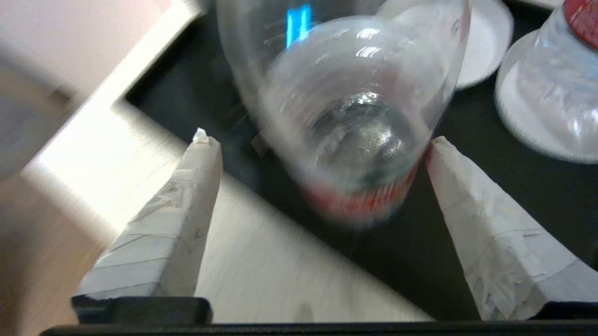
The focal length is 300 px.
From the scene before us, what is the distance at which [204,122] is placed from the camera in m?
0.253

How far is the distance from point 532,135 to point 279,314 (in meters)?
0.204

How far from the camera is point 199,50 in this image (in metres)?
0.276

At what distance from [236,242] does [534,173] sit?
20.8cm

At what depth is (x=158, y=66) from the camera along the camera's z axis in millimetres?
278

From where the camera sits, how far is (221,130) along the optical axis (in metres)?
0.249

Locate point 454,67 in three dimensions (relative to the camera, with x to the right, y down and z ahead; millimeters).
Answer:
(119, -78, 231)

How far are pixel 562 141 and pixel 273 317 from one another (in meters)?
0.220

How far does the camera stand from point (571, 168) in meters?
0.194

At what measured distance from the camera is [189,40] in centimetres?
28.1

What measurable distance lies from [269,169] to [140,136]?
0.386ft

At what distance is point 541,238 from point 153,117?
0.887 feet

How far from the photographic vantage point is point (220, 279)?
20.8cm

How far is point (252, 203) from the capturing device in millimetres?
222

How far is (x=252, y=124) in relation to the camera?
0.246 m

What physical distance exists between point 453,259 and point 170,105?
0.822ft

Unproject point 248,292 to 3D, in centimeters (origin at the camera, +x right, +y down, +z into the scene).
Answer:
(-3.5, 8.4, 20.2)

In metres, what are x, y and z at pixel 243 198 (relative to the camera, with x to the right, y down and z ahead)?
(-0.043, 0.022, 0.225)
